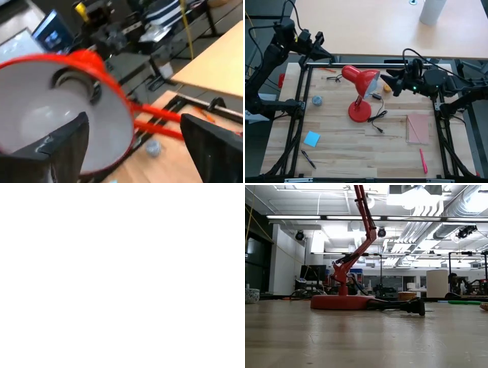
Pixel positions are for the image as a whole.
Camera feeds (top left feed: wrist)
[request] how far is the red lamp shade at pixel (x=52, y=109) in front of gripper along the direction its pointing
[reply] Roughly 0.9 inches ahead of the tips.
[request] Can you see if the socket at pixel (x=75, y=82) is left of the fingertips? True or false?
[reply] true
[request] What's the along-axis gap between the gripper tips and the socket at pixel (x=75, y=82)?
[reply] Estimated 1.2 inches.
